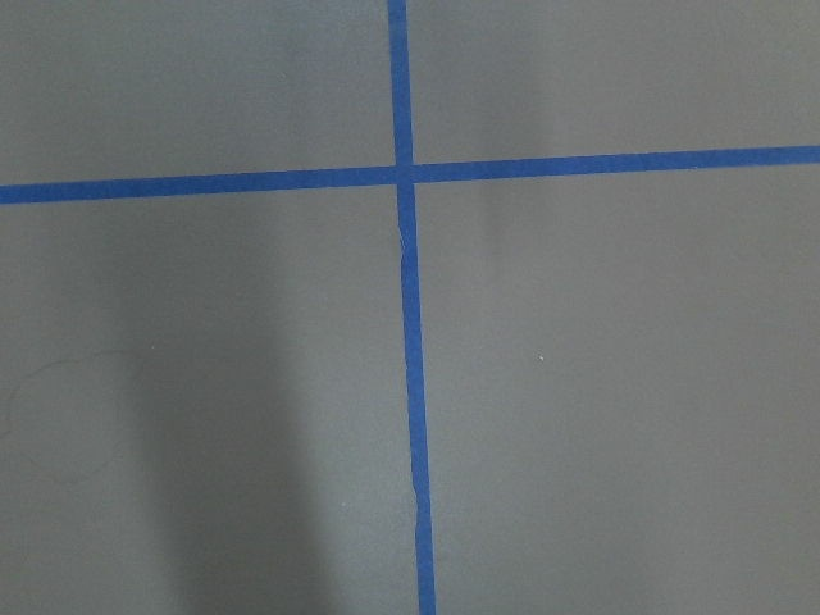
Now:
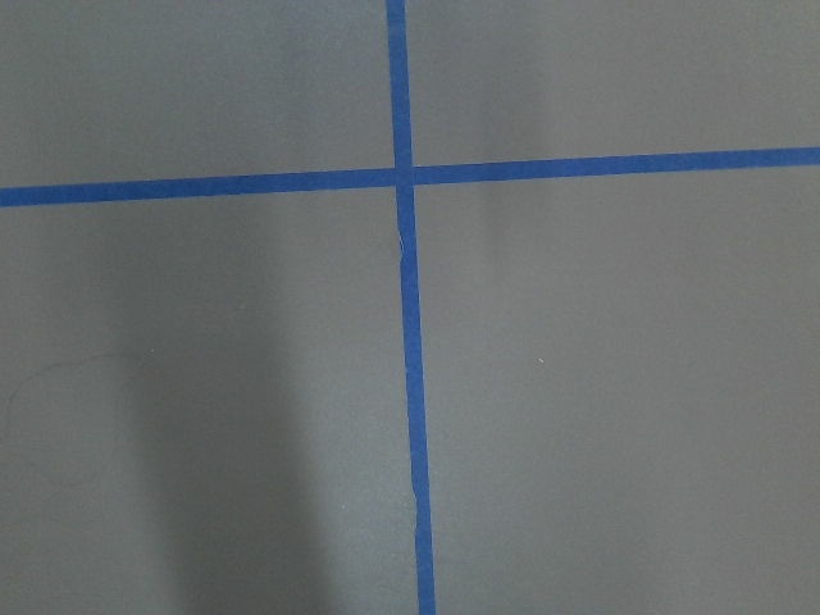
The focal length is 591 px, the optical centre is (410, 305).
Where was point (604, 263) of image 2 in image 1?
[604, 261]
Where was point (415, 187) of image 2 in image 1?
[416, 185]
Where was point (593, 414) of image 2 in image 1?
[593, 412]
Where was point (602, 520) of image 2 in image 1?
[602, 518]
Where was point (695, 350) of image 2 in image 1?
[694, 348]
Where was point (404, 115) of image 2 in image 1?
[405, 113]
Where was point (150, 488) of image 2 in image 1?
[151, 485]
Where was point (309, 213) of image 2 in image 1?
[310, 210]
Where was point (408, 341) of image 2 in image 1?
[408, 339]
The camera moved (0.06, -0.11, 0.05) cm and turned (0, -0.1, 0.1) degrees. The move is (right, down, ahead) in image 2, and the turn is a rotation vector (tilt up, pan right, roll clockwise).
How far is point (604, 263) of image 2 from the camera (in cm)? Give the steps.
In image 1: (604, 261)
Lens distortion: small
Corrected for the turn = (604, 261) rotated by (0, 0.1, -0.1) degrees = (605, 261)
Disparity in y = 261 - 263 = -2 px, too small to triangulate
Estimated depth ≈ 33.7 cm
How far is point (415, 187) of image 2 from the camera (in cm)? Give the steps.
In image 1: (416, 185)
Lens distortion: small
Corrected for the turn = (416, 185) rotated by (0, 0.1, -0.1) degrees = (417, 185)
Disparity in x = 417 - 415 = 2 px, too small to triangulate
Estimated depth ≈ 32.7 cm
